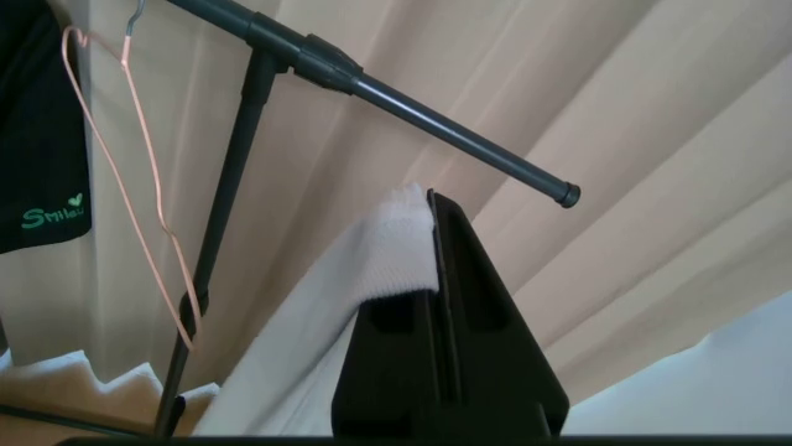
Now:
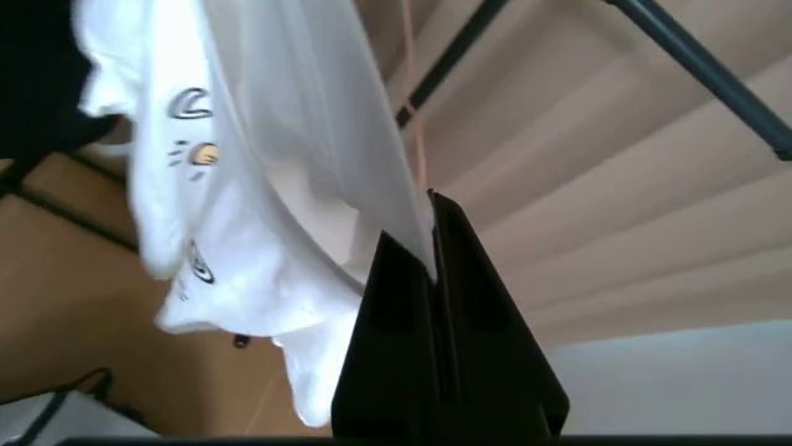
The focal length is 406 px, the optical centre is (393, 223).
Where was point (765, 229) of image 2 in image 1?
[628, 278]
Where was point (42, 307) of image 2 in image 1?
out of view
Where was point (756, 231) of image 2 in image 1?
[622, 281]
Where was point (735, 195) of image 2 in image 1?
[590, 252]
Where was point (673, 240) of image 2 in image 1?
[560, 308]
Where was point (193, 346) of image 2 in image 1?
out of view
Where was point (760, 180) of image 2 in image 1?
[602, 234]
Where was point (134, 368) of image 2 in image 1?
out of view
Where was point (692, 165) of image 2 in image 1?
[543, 233]
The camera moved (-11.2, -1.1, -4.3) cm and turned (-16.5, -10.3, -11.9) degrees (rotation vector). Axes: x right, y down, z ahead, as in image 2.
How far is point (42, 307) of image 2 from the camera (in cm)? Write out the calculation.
In image 1: out of view, so can't triangulate
Depth ≈ 102.6 cm
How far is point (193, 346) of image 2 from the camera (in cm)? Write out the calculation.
In image 1: out of view, so can't triangulate
Depth ≈ 114.3 cm
